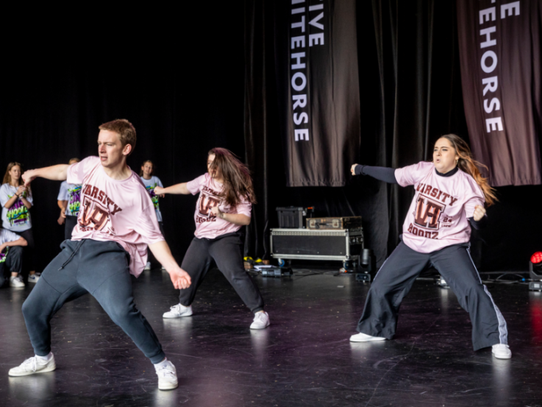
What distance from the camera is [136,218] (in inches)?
136

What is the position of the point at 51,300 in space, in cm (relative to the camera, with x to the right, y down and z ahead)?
(-123, 54, 339)

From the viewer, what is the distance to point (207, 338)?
469 cm

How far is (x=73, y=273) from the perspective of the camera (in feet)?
11.1

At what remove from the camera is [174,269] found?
10.6ft

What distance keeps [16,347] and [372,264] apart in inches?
191

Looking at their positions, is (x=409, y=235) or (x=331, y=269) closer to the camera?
(x=409, y=235)

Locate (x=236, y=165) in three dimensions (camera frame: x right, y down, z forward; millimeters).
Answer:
(-292, -323, 5157)

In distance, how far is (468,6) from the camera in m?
7.94

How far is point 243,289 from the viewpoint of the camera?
5.12 m

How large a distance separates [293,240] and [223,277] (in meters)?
1.55

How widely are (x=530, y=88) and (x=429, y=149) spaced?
146 cm

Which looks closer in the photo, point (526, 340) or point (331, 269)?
point (526, 340)

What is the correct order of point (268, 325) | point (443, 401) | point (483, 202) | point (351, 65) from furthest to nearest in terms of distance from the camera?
1. point (351, 65)
2. point (268, 325)
3. point (483, 202)
4. point (443, 401)

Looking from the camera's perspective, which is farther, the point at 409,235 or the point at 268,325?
the point at 268,325

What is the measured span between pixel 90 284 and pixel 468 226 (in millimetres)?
2571

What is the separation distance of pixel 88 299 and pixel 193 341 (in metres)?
2.54

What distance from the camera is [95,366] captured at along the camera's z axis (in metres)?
3.88

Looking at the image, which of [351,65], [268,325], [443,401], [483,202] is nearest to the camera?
[443,401]

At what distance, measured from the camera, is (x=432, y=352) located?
419 cm

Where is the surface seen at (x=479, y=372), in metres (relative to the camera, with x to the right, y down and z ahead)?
(1.24, 1.00, 3.67)

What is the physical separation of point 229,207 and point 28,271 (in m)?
4.90

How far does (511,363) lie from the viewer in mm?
3856
